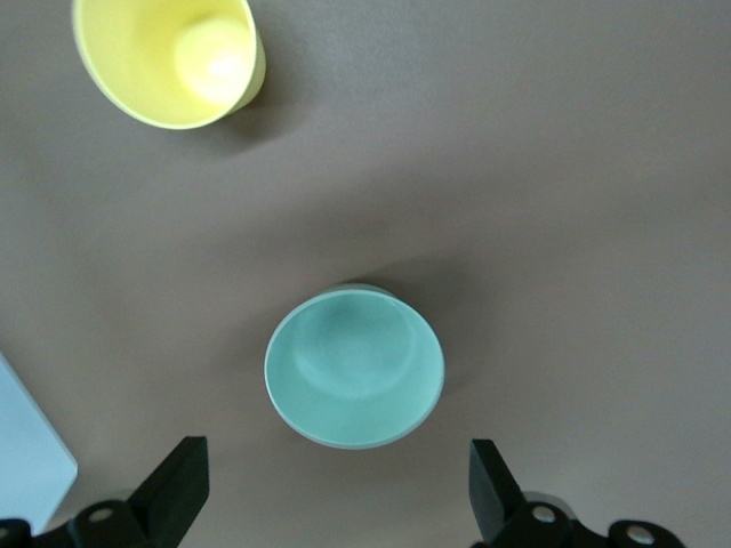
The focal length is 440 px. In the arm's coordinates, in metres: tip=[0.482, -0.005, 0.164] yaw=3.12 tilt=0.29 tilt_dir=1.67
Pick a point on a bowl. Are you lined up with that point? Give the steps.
Bowl: pixel (355, 365)
Spot straight below the gripper: (346, 282)
Error right in the picture ≈ 0.005 m
Error up in the picture ≈ -0.066 m
Picture right, in the arm's axes = (cos(yaw), sin(yaw)) = (cos(3.12), sin(3.12)) = (-1.000, 0.022)
Picture up, in the arm's axes = (-sin(yaw), cos(yaw)) = (-0.022, -1.000)
Move = error right × picture right + error up × picture up = 0.005 × (-1.000, 0.022) + (-0.066) × (-0.022, -1.000) = (-0.004, 0.066) m
New position = tip + move = (0.482, -0.005) + (-0.004, 0.066) = (0.478, 0.061) m
Distance to move = √((-0.004)² + 0.066²) = 0.066 m
Lined up (within 0.02 m)? 0.066 ≥ 0.02, so no
